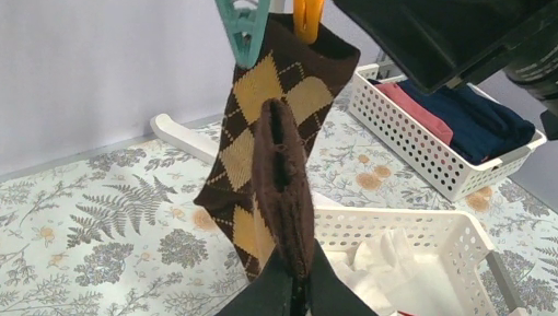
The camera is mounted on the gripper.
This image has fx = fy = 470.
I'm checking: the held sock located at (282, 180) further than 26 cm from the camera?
no
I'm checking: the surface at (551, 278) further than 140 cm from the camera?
no
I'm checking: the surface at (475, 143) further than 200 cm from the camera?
no
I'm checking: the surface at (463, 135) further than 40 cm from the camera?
yes
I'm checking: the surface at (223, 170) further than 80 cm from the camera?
no
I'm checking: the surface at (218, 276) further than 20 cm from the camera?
yes
